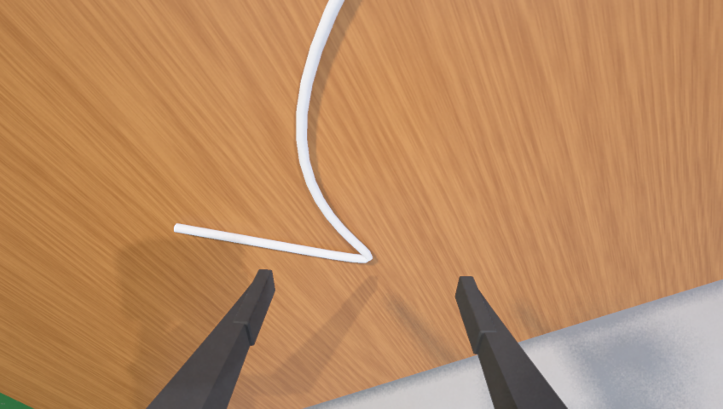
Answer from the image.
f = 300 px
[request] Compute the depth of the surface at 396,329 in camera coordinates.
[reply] About 0.212 m
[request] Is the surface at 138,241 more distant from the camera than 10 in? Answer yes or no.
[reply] No
